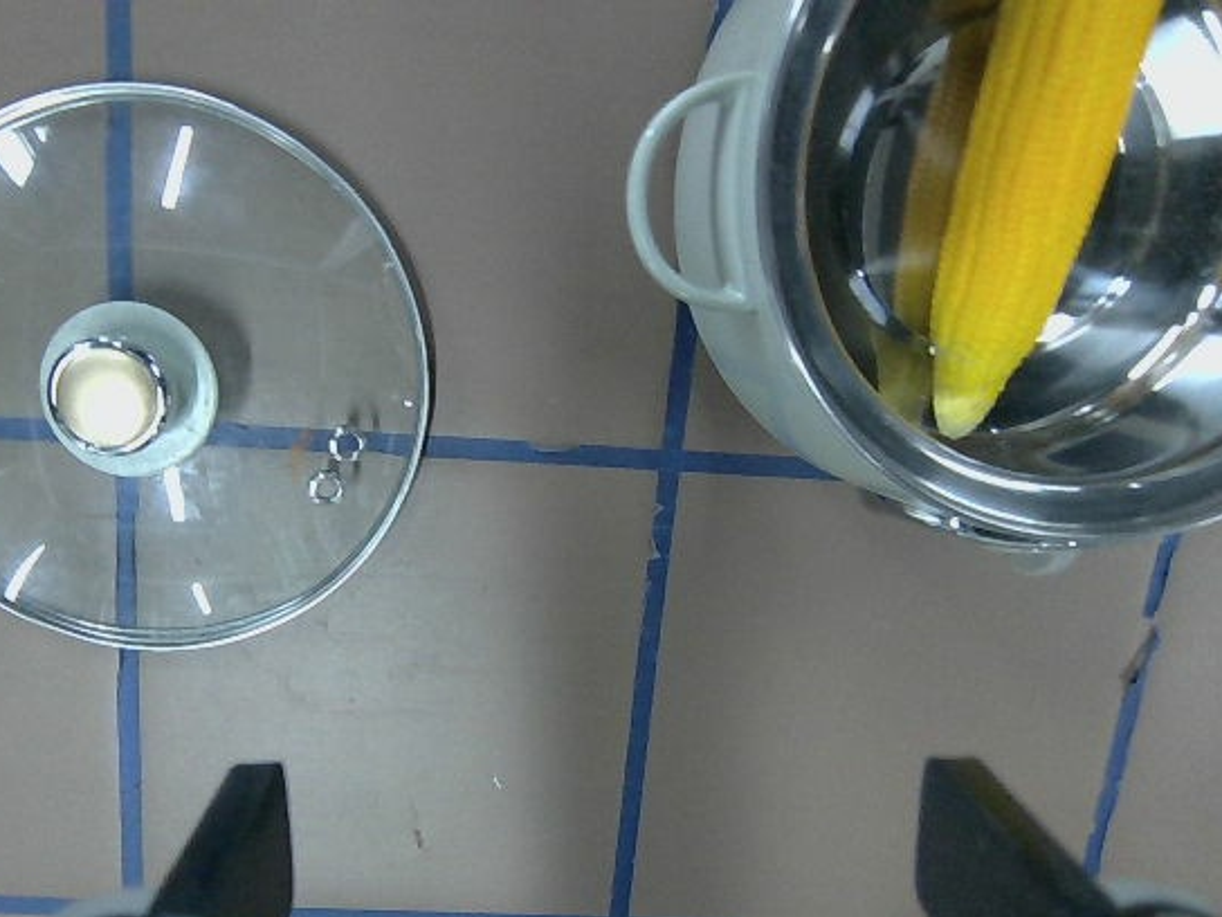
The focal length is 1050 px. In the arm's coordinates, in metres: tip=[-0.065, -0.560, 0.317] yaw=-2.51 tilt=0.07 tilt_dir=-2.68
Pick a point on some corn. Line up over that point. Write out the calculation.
Corn: at (1025, 183)
Going straight down, the gripper lands at: (521, 470)
Error right in the picture ≈ 0.169 m
Error up in the picture ≈ 0.109 m
Picture right, in the arm's axes = (cos(yaw), sin(yaw)) = (cos(-2.51), sin(-2.51)) = (-0.807, -0.590)
Picture up, in the arm's axes = (-sin(yaw), cos(yaw)) = (0.590, -0.807)
Move = error right · picture right + error up · picture up = 0.169 · (-0.807, -0.590) + 0.109 · (0.590, -0.807) = (-0.072, -0.188) m
New position = tip + move = (-0.065, -0.560) + (-0.072, -0.188) = (-0.137, -0.748) m
Length of the move = √((-0.072)² + (-0.188)²) = 0.201 m
Already lined up (within 0.02 m)? 0.201 ≥ 0.02, so no
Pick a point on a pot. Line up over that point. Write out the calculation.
Pot: at (800, 383)
Going straight down, the gripper lands at: (521, 470)
Error right in the picture ≈ 0.083 m
Error up in the picture ≈ 0.046 m
Picture right, in the arm's axes = (cos(yaw), sin(yaw)) = (cos(-2.51), sin(-2.51)) = (-0.807, -0.590)
Picture up, in the arm's axes = (-sin(yaw), cos(yaw)) = (0.590, -0.807)
Move = error right · picture right + error up · picture up = 0.083 · (-0.807, -0.590) + 0.046 · (0.590, -0.807) = (-0.040, -0.086) m
New position = tip + move = (-0.065, -0.560) + (-0.040, -0.086) = (-0.105, -0.646) m
Length of the move = √((-0.040)² + (-0.086)²) = 0.095 m
Already lined up (within 0.02 m)? 0.095 ≥ 0.02, so no
